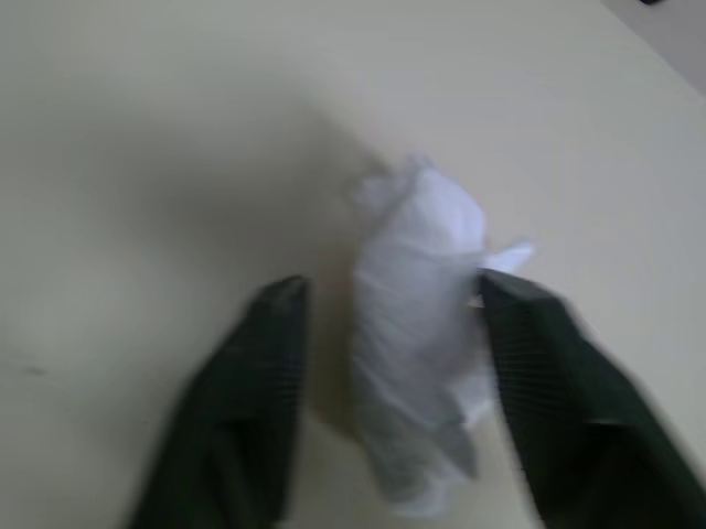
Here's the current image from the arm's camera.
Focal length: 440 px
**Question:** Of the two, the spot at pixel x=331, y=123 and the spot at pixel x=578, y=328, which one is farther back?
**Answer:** The spot at pixel x=331, y=123

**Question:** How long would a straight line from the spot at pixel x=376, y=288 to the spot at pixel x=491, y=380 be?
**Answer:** 31 mm

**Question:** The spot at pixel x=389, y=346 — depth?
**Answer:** 89 mm

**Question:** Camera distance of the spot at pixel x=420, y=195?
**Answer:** 98 mm

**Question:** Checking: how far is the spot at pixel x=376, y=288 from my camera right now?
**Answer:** 92 mm

